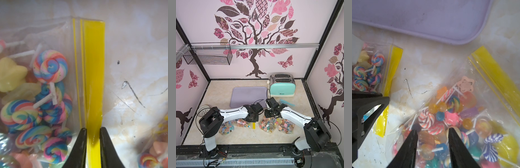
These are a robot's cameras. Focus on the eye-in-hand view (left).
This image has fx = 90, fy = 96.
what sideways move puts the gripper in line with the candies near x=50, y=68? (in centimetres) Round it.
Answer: Left 3 centimetres.
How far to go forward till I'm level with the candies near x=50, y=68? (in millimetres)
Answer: Around 8 millimetres.
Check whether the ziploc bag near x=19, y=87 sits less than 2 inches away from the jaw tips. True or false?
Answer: False.
